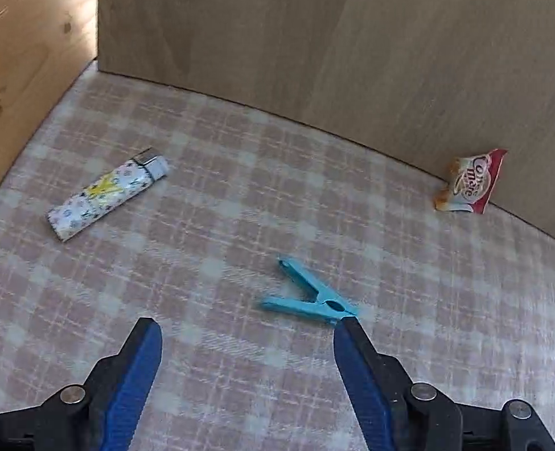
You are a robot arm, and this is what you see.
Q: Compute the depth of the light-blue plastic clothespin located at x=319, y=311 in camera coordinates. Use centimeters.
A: About 17.3 centimeters.
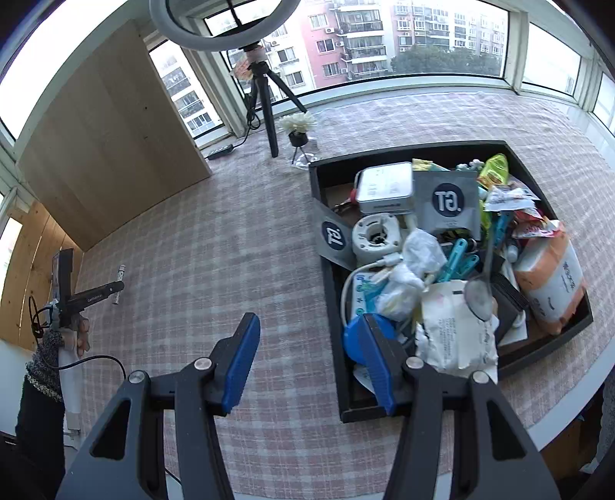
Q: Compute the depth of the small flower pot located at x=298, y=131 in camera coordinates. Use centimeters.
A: About 32.6 centimeters.
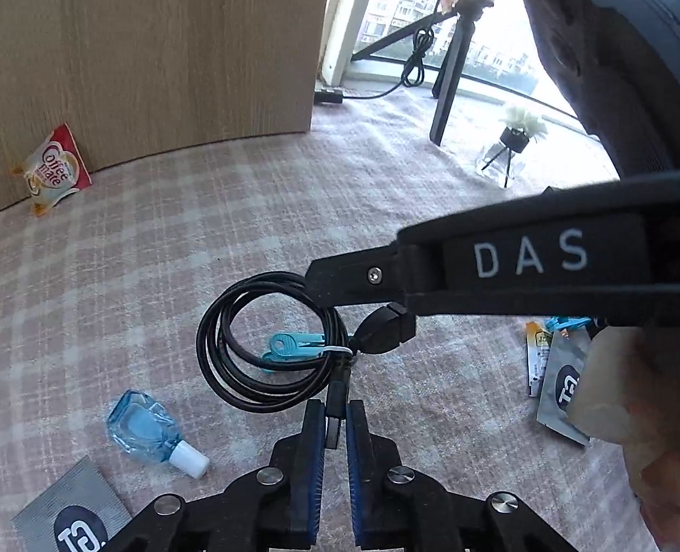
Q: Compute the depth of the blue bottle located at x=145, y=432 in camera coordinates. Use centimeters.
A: About 12.5 centimeters.
